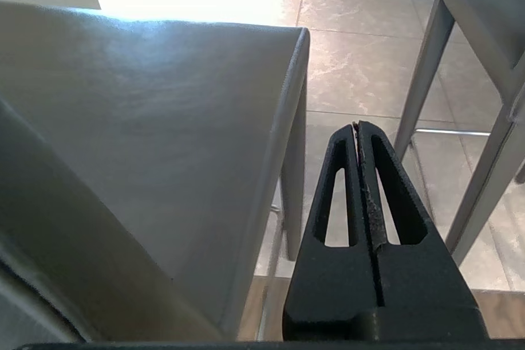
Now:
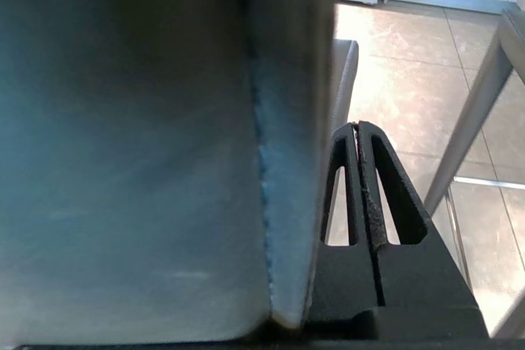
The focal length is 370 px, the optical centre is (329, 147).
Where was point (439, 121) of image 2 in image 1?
[406, 88]
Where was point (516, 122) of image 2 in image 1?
[476, 85]
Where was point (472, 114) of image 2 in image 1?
[425, 64]
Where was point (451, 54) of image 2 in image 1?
[416, 28]
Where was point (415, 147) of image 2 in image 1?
[385, 111]
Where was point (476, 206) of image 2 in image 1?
[441, 158]
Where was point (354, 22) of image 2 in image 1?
[322, 2]
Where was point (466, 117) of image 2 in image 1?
[420, 67]
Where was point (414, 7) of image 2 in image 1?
out of view
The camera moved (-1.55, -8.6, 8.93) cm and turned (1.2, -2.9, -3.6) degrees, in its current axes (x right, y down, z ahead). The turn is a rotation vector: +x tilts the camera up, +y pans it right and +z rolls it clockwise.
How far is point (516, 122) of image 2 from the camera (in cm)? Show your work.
Match in image 1: (476, 85)
Lens distortion: small
With the camera's turn undone = (476, 85) rotated by (-1.2, 2.9, 3.6) degrees = (501, 102)
Shift in y = 102 - 122 = -20 px
Pixels from centre = 102 - 147 = -45 px
Depth = (focal length * move down - pixels from centre * move ahead) / shift = (370 * (-8.6) - (-45) * 8.93) / (-20) = (-3182 - (-401.85)) / (-20) = -2780.15 / (-20) = 139.0 cm
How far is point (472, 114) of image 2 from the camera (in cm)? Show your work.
Match in image 1: (425, 64)
Lens distortion: small
With the camera's turn undone = (425, 64) rotated by (-1.2, 2.9, 3.6) degrees = (450, 78)
Shift in y = 78 - 114 = -36 px
Pixels from centre = 78 - 147 = -69 px
Depth = (focal length * move down - pixels from centre * move ahead) / shift = (370 * (-8.6) - (-69) * 8.93) / (-36) = (-3182 - (-616.17)) / (-36) = -2565.83 / (-36) = 71.3 cm
